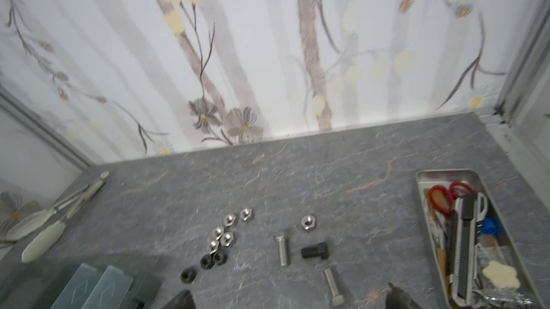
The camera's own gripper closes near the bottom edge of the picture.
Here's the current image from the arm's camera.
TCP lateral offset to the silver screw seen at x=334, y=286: right 2.5 in
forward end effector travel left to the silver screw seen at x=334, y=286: 5.4 in
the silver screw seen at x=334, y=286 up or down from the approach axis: down
